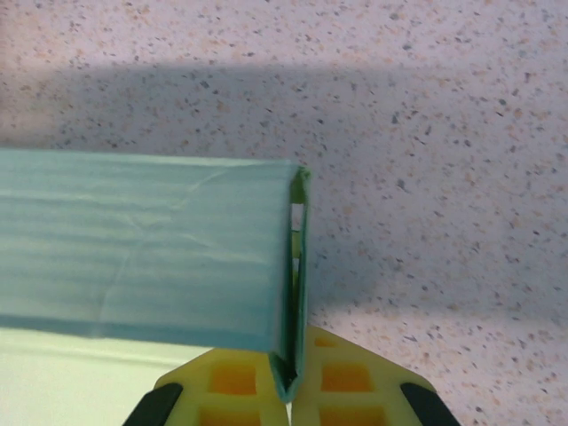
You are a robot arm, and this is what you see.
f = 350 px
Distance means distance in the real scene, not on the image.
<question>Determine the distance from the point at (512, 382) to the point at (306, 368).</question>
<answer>About 12.1 cm, straight-line.</answer>
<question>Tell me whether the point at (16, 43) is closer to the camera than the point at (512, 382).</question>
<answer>No.</answer>
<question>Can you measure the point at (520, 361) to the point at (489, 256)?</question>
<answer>approx 4.4 cm</answer>
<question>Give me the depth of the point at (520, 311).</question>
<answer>Depth: 14.5 cm.</answer>
